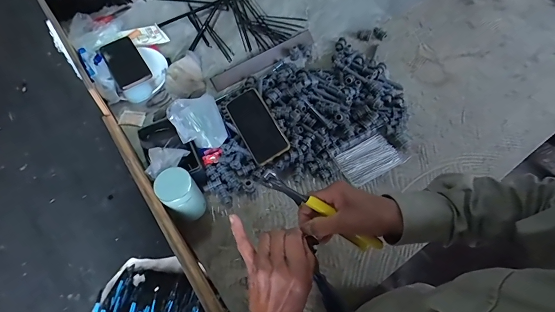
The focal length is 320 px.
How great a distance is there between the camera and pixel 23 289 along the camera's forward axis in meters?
1.255

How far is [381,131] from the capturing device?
0.693 m

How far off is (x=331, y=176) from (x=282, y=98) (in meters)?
0.198

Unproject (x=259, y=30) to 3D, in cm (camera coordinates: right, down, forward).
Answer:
(-4.6, -31.9, 82.2)

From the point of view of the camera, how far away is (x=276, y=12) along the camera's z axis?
0.860m

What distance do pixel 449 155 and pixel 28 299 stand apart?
1536mm

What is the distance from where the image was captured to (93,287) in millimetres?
1257

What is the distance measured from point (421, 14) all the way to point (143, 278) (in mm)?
897

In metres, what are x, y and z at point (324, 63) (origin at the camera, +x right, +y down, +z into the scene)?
(0.114, -0.224, 0.778)

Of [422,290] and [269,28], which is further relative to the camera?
[269,28]

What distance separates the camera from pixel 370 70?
29.41 inches

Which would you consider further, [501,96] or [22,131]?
[22,131]

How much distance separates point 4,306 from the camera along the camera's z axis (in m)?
1.222

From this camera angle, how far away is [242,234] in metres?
0.363

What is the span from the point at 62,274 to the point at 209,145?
1076 mm

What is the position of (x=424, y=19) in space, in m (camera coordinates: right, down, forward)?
(0.365, -0.340, 0.803)

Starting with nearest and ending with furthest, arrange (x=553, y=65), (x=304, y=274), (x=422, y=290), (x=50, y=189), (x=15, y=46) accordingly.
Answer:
(x=304, y=274) → (x=422, y=290) → (x=553, y=65) → (x=50, y=189) → (x=15, y=46)

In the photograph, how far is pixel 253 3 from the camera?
87.3 cm

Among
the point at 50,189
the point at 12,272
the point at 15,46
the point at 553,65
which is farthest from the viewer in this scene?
the point at 15,46

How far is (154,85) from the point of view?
2.519 ft

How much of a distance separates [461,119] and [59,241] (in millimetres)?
1513

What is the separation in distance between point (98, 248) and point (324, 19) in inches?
48.28

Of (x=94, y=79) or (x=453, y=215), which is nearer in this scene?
(x=453, y=215)
